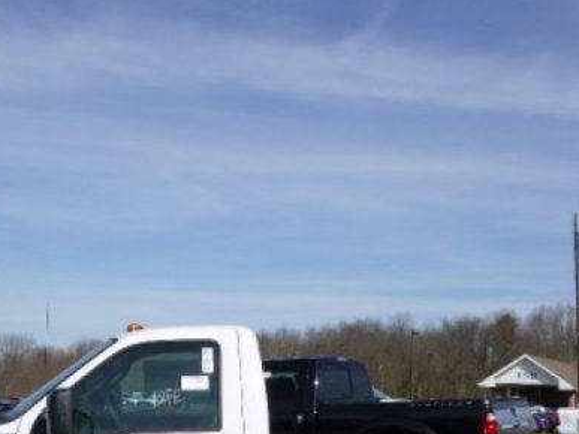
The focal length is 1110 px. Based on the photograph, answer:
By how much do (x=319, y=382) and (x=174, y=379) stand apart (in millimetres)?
6973

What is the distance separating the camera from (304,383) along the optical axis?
13.2m

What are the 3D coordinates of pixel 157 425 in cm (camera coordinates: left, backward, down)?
(76, -631, 120)

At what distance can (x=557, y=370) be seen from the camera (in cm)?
6052

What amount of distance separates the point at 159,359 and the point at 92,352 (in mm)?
467

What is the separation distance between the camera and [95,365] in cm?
641

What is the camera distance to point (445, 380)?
178 feet

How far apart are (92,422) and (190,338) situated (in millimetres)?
770

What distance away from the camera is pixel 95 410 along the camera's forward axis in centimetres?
632

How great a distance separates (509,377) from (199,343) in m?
55.6

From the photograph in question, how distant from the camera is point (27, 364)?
39478 mm

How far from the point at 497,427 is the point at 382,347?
47887 millimetres

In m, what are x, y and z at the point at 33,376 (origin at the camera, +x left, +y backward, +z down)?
(7.98, -34.10, 4.96)

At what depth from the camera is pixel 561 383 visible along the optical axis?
58.6 m

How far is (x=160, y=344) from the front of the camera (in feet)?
21.4

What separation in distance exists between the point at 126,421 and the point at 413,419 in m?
6.87

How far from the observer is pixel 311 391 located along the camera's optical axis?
13.2 m

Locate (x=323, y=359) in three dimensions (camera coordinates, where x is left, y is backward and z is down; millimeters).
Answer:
(-417, -13470, 1737)
